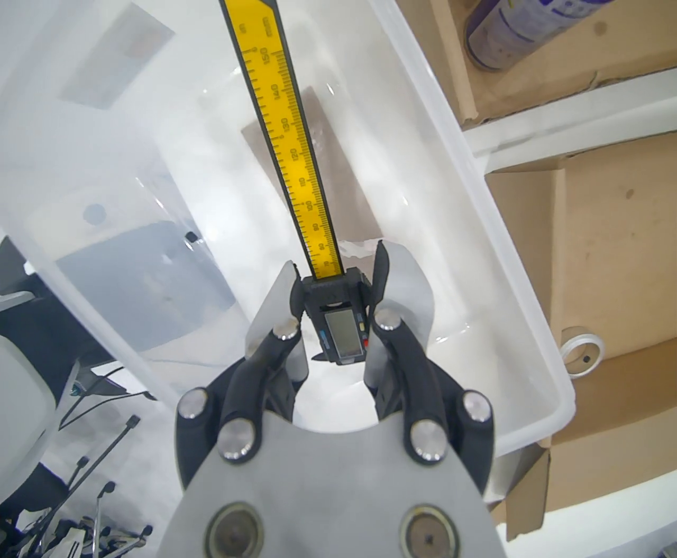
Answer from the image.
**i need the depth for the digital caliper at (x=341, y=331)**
About 125 mm.

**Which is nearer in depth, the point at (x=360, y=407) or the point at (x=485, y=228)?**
Going with the point at (x=485, y=228).

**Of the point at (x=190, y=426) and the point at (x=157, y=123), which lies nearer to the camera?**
Closer: the point at (x=190, y=426)

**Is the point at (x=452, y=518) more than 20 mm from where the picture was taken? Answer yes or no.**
yes

